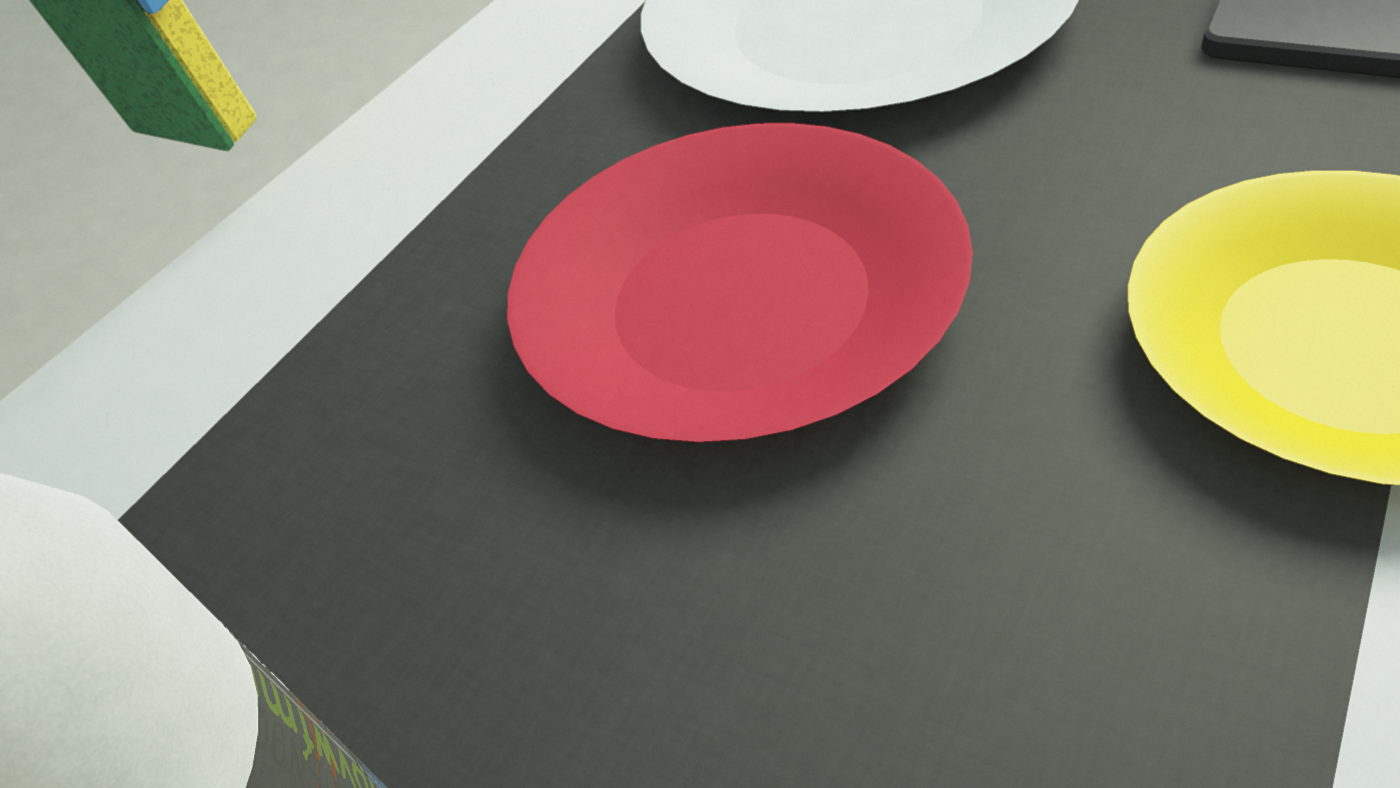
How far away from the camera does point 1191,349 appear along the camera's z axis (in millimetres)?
376

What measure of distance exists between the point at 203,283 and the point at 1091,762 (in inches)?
17.95

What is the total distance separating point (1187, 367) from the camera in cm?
36.6

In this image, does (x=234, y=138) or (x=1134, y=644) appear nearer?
(x=1134, y=644)

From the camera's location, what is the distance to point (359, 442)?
43.1cm

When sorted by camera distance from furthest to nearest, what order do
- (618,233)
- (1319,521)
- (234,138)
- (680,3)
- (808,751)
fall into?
(680,3) → (234,138) → (618,233) → (1319,521) → (808,751)

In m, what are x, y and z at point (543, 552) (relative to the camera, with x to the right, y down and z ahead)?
(-0.057, 0.057, 0.379)

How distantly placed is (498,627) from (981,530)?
0.168 metres

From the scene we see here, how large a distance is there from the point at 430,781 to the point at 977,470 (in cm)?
21.0

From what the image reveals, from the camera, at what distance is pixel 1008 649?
324mm

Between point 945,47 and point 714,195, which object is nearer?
point 714,195

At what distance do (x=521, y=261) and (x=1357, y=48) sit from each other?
0.388m

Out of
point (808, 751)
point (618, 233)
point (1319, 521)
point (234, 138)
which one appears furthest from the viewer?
point (234, 138)

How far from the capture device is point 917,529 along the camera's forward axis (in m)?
0.358

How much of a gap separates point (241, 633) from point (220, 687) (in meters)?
0.228

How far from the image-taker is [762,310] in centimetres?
43.7

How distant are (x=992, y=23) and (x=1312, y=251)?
0.707 feet

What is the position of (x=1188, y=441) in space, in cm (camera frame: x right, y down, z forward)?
(17.0, 1.6, 36.3)

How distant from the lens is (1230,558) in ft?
1.088

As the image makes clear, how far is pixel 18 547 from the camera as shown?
0.143 metres

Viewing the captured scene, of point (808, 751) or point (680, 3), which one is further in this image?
point (680, 3)

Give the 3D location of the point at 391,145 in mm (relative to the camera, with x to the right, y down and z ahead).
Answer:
(-172, -138, 582)

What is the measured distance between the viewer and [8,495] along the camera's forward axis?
0.491ft
